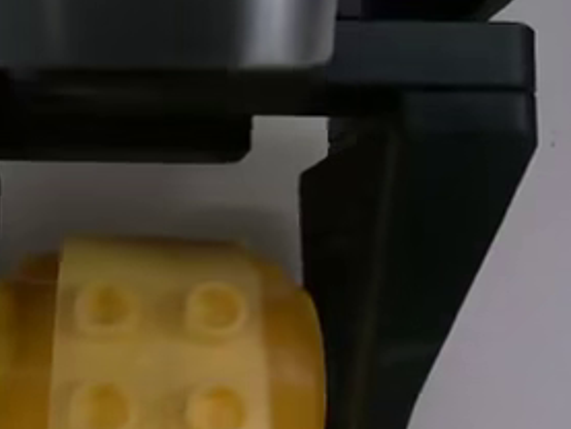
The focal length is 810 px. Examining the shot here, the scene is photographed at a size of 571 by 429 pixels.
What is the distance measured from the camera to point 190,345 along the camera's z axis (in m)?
0.119

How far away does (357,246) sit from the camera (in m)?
0.115

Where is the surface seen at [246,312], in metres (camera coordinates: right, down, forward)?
(-0.006, 0.015, 0.122)

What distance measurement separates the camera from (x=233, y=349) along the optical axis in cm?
12.0

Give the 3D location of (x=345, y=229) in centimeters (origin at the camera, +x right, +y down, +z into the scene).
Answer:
(0.8, 0.2, 12.2)

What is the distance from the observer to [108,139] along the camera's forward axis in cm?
14.2

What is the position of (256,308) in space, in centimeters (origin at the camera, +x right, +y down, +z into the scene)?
(-0.5, 1.5, 12.5)

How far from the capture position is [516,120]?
0.107 meters

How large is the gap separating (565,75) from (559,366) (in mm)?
94

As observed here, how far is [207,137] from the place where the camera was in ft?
0.486

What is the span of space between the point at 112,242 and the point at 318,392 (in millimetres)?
41

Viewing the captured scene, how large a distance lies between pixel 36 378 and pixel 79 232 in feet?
0.191

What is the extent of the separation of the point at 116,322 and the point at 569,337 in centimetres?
10.9

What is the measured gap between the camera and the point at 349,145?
126 millimetres

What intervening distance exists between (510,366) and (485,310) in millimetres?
14

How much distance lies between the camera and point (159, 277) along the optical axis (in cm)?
12.5

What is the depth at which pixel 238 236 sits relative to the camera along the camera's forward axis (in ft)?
0.594
